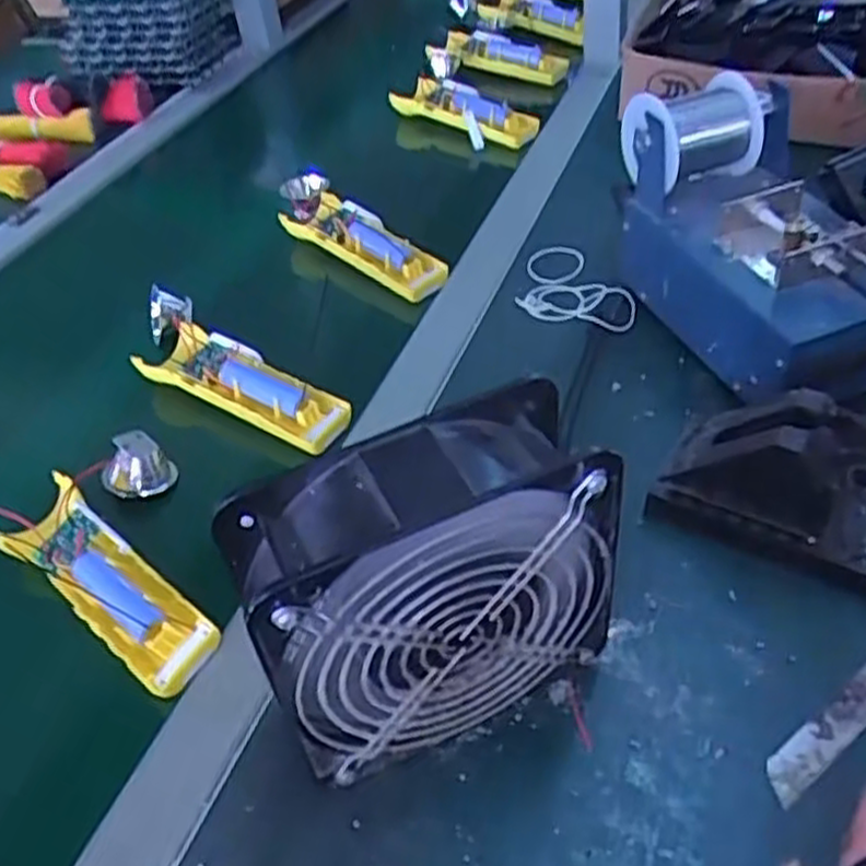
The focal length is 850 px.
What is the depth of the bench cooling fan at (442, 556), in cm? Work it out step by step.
Opposite edges: (248, 633), (624, 467)
True span ≈ 17.3 cm
Span in pixels = √((624 - 248)² + (633 - 467)²) = 411 px
Depth = focal length · true span / span in pixels = 850 · 17.3 / 411 = 35.8 cm
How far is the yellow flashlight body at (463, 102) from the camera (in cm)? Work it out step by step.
Opposite edges: (389, 91), (535, 137)
True span ≈ 15.1 cm
Span in pixels = √((535 - 389)² + (137 - 91)²) = 153 px
Depth = focal length · true span / span in pixels = 850 · 15.1 / 153 = 83.9 cm
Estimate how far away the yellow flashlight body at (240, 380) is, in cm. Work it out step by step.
Opposite edges: (131, 355), (323, 450)
True span ≈ 14.3 cm
Span in pixels = √((323 - 131)² + (450 - 355)²) = 214 px
Depth = focal length · true span / span in pixels = 850 · 14.3 / 214 = 56.8 cm
